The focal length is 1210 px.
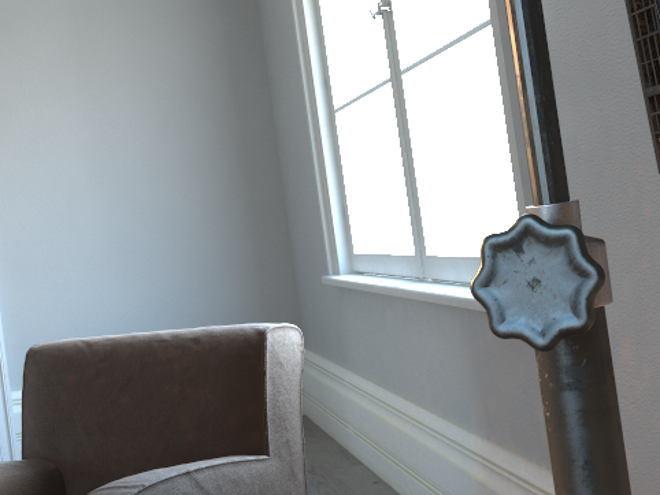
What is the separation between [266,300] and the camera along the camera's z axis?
6501 millimetres

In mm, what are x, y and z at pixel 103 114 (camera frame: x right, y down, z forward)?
(-1192, -702, 6339)

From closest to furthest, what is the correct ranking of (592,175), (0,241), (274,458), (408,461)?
(592,175), (274,458), (408,461), (0,241)

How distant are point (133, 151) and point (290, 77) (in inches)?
43.5

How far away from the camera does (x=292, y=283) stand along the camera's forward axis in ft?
21.4

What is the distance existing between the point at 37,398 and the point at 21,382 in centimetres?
319

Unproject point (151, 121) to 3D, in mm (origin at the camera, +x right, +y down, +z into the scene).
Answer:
(-946, -671, 6388)

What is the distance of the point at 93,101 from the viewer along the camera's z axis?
633 cm

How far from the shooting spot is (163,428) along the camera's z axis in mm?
2974

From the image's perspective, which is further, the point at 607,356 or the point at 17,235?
the point at 17,235

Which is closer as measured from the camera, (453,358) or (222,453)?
(222,453)

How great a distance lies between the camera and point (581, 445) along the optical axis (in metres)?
0.51

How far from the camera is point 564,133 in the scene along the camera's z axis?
254 cm

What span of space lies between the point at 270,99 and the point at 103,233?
3.71 feet

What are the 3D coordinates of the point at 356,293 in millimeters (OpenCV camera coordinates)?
(107, 183, 4917)

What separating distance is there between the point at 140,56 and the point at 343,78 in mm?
1660

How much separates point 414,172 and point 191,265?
8.93 ft

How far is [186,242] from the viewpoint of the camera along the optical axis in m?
6.42

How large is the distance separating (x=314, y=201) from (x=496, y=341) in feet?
8.11

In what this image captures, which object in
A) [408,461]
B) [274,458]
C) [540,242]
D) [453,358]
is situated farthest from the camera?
[408,461]

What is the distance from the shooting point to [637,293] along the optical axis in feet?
7.57

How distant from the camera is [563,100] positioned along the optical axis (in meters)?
2.52

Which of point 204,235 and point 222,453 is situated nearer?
point 222,453
